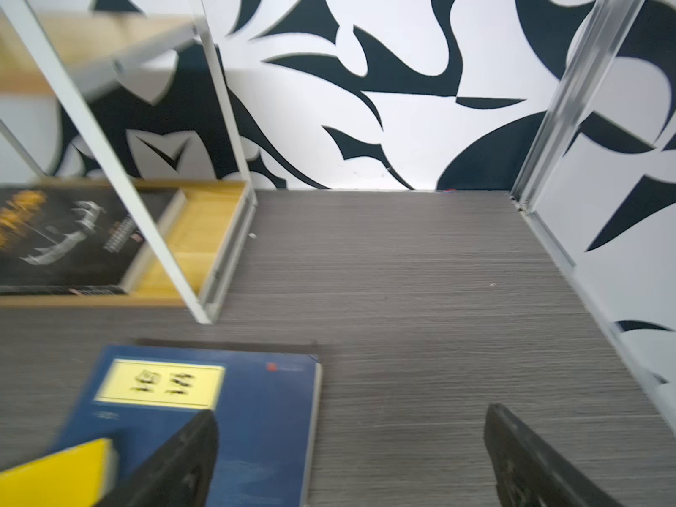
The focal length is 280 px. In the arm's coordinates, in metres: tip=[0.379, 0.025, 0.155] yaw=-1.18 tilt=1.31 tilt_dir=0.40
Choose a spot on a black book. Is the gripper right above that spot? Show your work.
Black book: pixel (50, 240)
Spot straight below the gripper: below the image
Error right in the image ≈ -0.307 m
Error up in the image ≈ 0.194 m
Image right, in the arm's axes = (cos(yaw), sin(yaw)) = (cos(-1.18), sin(-1.18)) = (0.381, -0.925)
Image up, in the arm's axes = (-sin(yaw), cos(yaw)) = (0.925, 0.381)
Move = error right · image right + error up · image up = -0.307 · (0.381, -0.925) + 0.194 · (0.925, 0.381) = (0.062, 0.358) m
Target = tip + move = (0.379, 0.025) + (0.062, 0.358) = (0.441, 0.383) m
Distance to move = √(0.062² + 0.358²) = 0.363 m
Lined up (within 0.02 m)? 0.363 ≥ 0.02, so no
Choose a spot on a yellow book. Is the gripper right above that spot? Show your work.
Yellow book: pixel (67, 479)
Spot straight below the gripper: below the image
Error right in the image ≈ -0.181 m
Error up in the image ≈ 0.010 m
Image right, in the arm's axes = (cos(yaw), sin(yaw)) = (cos(-1.18), sin(-1.18)) = (0.381, -0.925)
Image up, in the arm's axes = (-sin(yaw), cos(yaw)) = (0.925, 0.381)
Move = error right · image right + error up · image up = -0.181 · (0.381, -0.925) + 0.010 · (0.925, 0.381) = (-0.060, 0.171) m
Target = tip + move = (0.379, 0.025) + (-0.060, 0.171) = (0.319, 0.196) m
Distance to move = √((-0.060)² + 0.171²) = 0.181 m
Lined up (within 0.02 m)? 0.181 ≥ 0.02, so no
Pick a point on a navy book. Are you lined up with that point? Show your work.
Navy book: pixel (152, 386)
Spot straight below the gripper: below the image
Error right in the image ≈ -0.160 m
Error up in the image ≈ 0.070 m
Image right, in the arm's axes = (cos(yaw), sin(yaw)) = (cos(-1.18), sin(-1.18)) = (0.381, -0.925)
Image up, in the arm's axes = (-sin(yaw), cos(yaw)) = (0.925, 0.381)
Move = error right · image right + error up · image up = -0.160 · (0.381, -0.925) + 0.070 · (0.925, 0.381) = (0.004, 0.175) m
Target = tip + move = (0.379, 0.025) + (0.004, 0.175) = (0.383, 0.200) m
Distance to move = √(0.004² + 0.175²) = 0.175 m
Lined up (within 0.02 m)? 0.175 ≥ 0.02, so no
